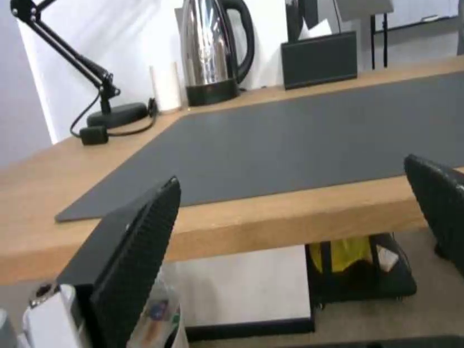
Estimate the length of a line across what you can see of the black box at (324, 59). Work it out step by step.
Physical span ≈ 19.9 cm
Opposite edges: (282, 66), (356, 54)
Apparent span = √((356 − 282)² + (66 − 54)²) = 75 px
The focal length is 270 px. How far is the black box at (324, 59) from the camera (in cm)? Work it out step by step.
Depth = focal length × physical span ÷ apparent span = 270 × 19.9 ÷ 75 = 71.6 cm
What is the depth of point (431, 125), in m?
0.317
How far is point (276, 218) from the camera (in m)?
0.208
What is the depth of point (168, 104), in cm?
70.0
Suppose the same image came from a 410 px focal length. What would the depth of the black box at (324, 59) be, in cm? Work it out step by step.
Depth = focal length × physical span ÷ apparent span = 410 × 19.9 ÷ 75 = 108.8 cm
